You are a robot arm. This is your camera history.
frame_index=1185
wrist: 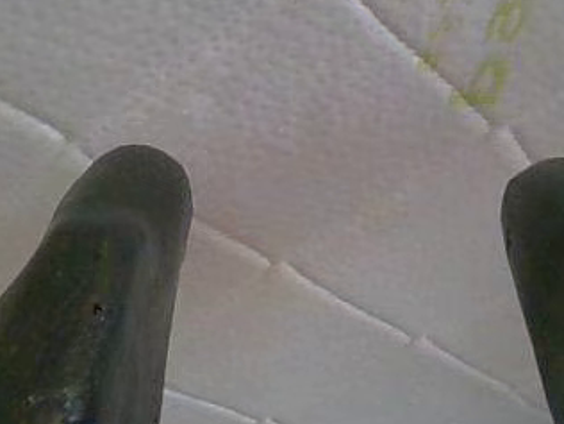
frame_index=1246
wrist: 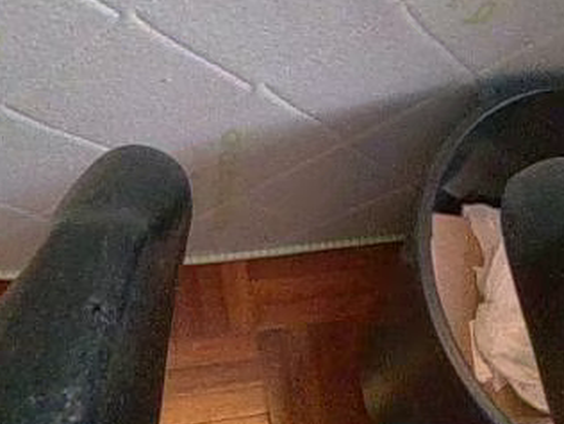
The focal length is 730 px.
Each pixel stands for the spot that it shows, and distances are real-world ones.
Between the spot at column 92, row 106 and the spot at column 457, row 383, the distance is 26.7 cm.
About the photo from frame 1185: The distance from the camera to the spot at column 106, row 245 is 7.3 cm.
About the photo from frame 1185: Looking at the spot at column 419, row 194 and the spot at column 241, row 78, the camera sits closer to the spot at column 241, row 78.
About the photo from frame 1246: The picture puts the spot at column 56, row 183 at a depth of 52.1 cm.
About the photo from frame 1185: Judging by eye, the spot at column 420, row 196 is 28.1 cm from the camera.
